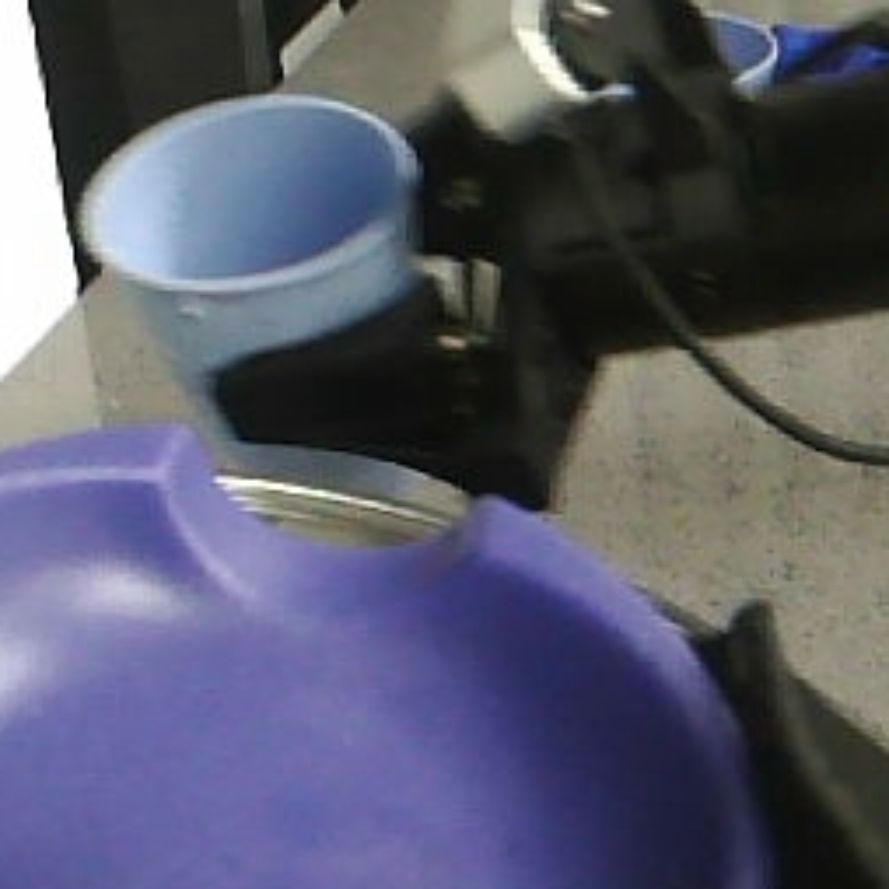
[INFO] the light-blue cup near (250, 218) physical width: 82 mm.
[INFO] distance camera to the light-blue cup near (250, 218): 480 mm.
